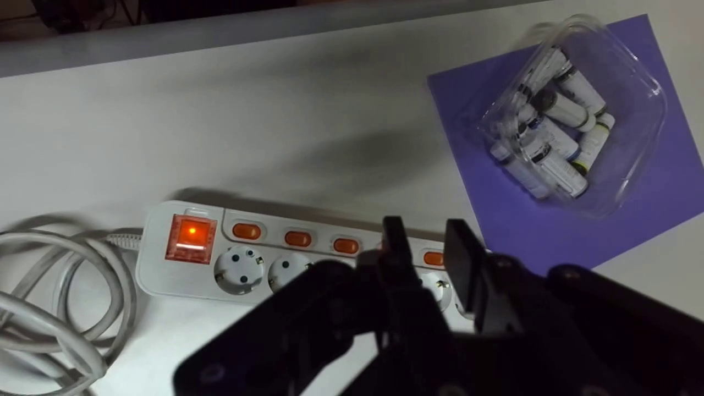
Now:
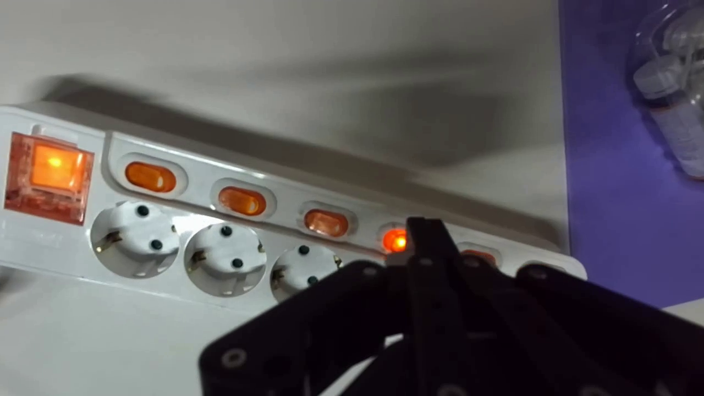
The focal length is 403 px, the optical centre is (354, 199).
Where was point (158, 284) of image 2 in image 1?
[254, 296]
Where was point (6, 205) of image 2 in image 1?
[166, 257]
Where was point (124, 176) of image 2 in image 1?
[232, 232]
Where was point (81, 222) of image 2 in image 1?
[208, 262]
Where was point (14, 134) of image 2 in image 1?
[174, 215]
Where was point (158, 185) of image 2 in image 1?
[251, 235]
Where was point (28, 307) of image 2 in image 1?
[149, 347]
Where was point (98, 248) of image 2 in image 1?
[218, 278]
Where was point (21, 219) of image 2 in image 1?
[174, 265]
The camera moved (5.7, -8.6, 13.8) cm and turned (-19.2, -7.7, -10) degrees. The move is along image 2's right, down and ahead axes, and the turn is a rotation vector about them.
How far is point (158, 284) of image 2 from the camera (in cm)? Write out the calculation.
In image 1: (254, 296)
Lens distortion: small
Corrected for the turn = (254, 296) rotated by (19.2, 7.7, 10) degrees = (308, 145)
Parallax in x = 308 − 158 = 150 px
Pixels from centre = 308 − 354 = -46 px
Depth = (focal length × move right − pixels from centre × move ahead) / parallax = (403 × 5.7 − (-46) × 13.8) / 150 = (2297.1 − (-634.8)) / 150 = 2931.9 / 150 = 19.5 cm
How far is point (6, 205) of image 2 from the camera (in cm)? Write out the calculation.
In image 1: (166, 257)
Lens distortion: small
Corrected for the turn = (166, 257) rotated by (19.2, 7.7, 10) degrees = (230, 93)
Parallax in x = 230 − 6 = 224 px
Pixels from centre = 230 − 354 = -124 px
Depth = (focal length × move right − pixels from centre × move ahead) / parallax = (403 × 5.7 − (-124) × 13.8) / 224 = (2297.1 − (-1711.2)) / 224 = 4008.3 / 224 = 17.9 cm
